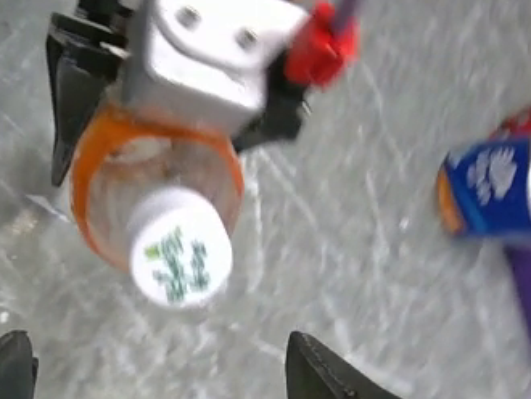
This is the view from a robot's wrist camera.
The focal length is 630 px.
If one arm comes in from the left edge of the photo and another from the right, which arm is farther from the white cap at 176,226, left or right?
Right.
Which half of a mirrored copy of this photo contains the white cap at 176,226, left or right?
Right.
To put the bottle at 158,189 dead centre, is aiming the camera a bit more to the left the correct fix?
Yes.
